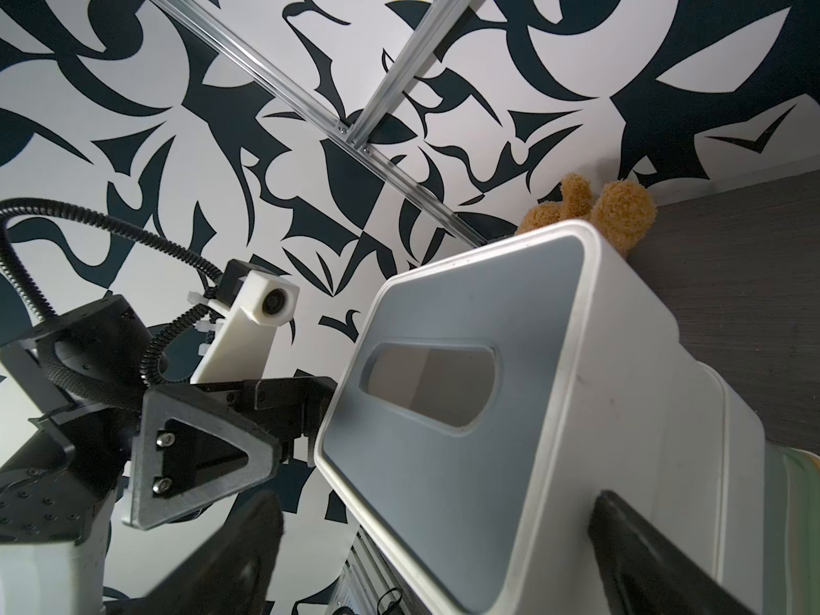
[INFO] the brown teddy bear offset from gripper (L/R) (inches; use signs: + is right): 8.2
[INFO] the brown teddy bear depth from viewpoint (inches): 15.9
